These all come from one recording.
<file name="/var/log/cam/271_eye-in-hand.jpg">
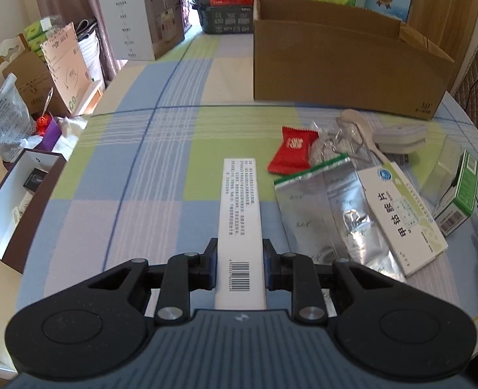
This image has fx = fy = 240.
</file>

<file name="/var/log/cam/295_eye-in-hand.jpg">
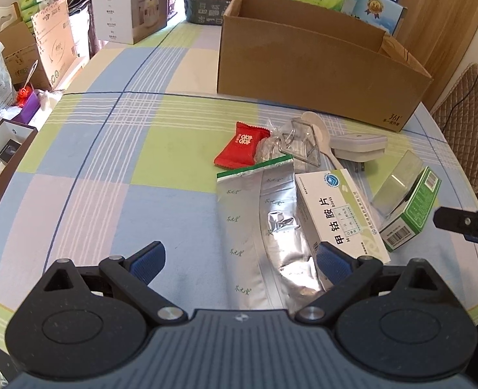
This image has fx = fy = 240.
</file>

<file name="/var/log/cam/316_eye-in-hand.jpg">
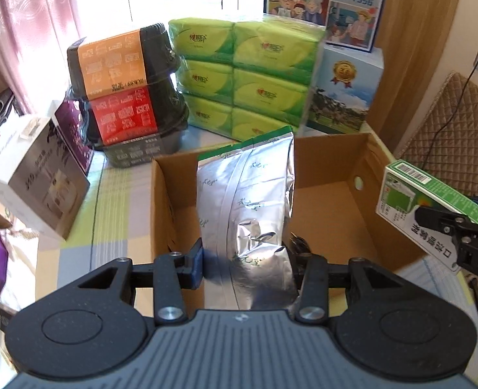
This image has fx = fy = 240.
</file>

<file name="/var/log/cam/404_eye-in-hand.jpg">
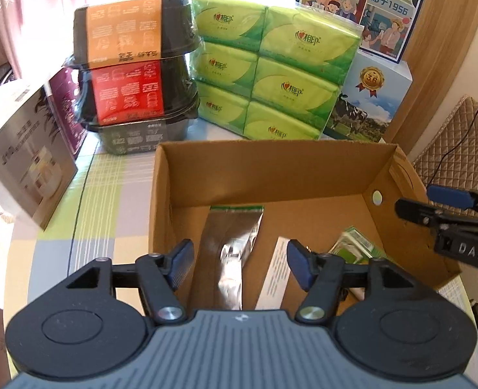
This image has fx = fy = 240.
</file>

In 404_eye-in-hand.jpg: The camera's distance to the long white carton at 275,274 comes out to 27 cm.
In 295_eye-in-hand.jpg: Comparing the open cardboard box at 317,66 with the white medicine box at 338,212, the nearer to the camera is the white medicine box.
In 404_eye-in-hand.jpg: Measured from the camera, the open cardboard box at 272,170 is 31 cm away.
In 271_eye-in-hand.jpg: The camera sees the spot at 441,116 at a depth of 34 cm.
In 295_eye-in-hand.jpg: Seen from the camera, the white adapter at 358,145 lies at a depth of 26 cm.
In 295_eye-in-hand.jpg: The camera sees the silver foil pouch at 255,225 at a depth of 19 cm.
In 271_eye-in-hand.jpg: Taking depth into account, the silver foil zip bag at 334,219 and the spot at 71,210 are 28 cm apart.
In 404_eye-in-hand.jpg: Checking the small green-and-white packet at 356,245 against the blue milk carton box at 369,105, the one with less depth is the small green-and-white packet.
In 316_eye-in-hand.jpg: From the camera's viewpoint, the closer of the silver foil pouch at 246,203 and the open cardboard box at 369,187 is the silver foil pouch.
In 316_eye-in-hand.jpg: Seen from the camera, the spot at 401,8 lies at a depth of 38 cm.
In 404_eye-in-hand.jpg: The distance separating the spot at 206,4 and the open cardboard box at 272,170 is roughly 28 cm.
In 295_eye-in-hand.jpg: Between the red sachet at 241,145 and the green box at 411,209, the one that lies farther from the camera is the red sachet.
